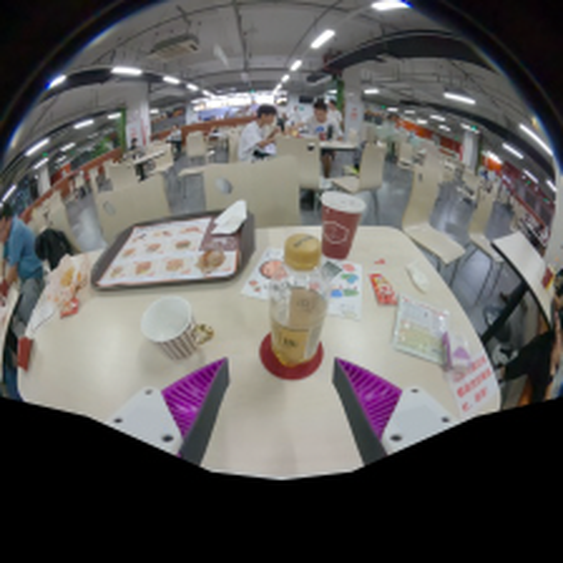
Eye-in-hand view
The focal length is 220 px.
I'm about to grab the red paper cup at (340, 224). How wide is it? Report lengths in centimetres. 6.9cm, roughly.
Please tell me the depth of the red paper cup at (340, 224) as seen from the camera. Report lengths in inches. Roughly 15.8in from the viewpoint.
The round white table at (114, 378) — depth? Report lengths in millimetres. Depth: 241mm.
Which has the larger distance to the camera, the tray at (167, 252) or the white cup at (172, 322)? The more distant is the tray.
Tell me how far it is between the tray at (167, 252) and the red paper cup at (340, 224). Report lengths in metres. It comes to 0.391m.
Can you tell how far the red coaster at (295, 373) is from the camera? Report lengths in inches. I'd estimate 10.9in.
